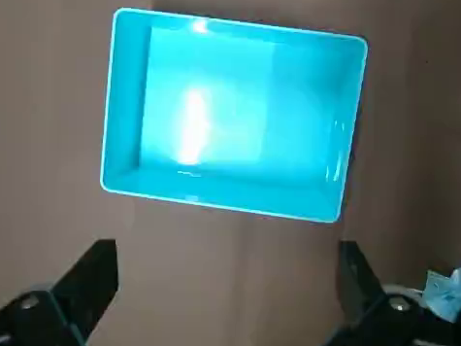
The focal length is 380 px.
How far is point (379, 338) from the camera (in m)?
0.08
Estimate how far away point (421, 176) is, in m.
0.58
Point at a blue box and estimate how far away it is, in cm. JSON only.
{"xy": [233, 114], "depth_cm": 57.6}
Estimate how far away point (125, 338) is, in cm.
63.3
